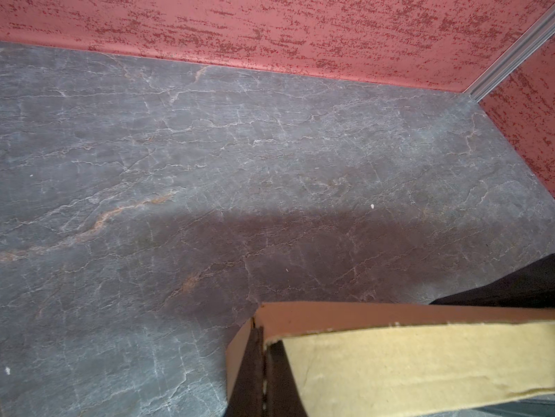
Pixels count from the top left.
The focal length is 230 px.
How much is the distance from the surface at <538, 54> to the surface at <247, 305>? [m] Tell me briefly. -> Looks like 0.819 metres.
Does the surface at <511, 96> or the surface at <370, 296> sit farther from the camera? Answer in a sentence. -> The surface at <511, 96> is deeper.
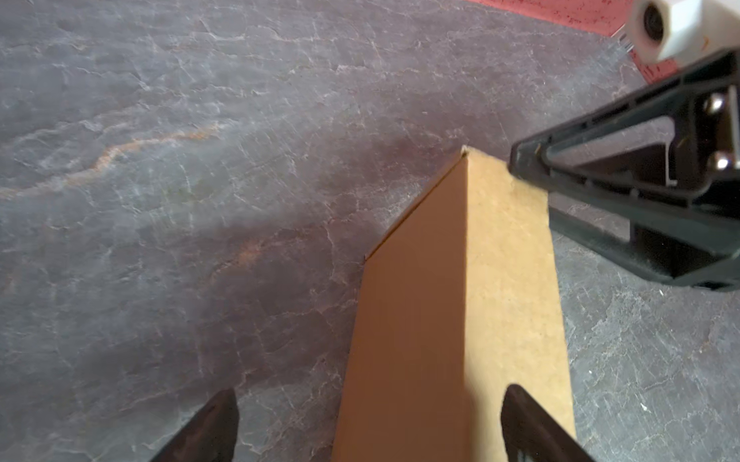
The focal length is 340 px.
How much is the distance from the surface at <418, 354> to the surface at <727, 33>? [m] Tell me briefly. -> Looks like 0.196 metres.
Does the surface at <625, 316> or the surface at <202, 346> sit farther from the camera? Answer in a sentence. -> The surface at <625, 316> is deeper.
